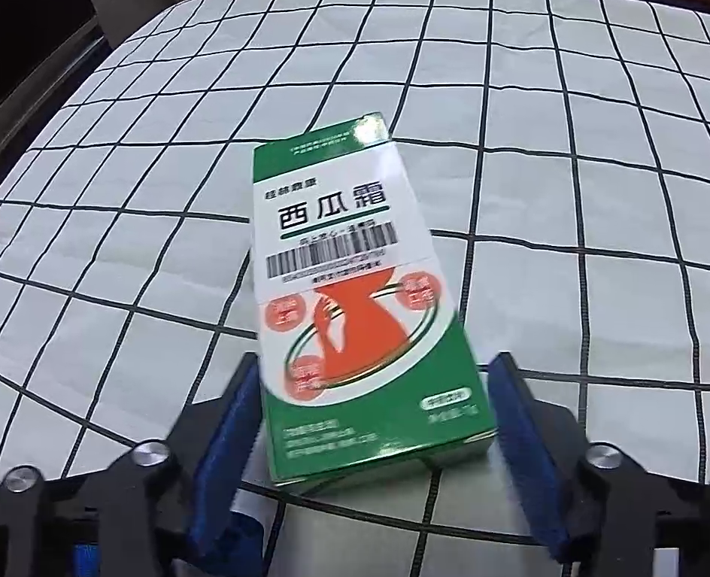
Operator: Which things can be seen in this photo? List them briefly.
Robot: a printed box, a checked cloth, two gripper fingers
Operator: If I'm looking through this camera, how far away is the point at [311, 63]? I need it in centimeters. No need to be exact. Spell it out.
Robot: Twenty-four centimetres.
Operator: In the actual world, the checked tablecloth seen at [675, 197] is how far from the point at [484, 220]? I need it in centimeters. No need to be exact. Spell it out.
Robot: Eight centimetres.
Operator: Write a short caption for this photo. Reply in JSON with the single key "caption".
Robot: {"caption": "A gripper reaching for a green and white box on a checked cloth"}
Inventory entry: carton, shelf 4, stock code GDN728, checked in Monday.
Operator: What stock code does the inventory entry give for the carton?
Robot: GDN728
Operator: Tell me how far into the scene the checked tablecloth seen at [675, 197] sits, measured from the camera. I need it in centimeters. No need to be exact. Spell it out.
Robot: Fifteen centimetres.
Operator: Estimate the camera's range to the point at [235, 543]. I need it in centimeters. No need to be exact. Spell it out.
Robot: Ten centimetres.
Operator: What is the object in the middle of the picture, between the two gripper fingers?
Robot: It is a green and white medicine-style box with Chinese writing and an orange picture on it.
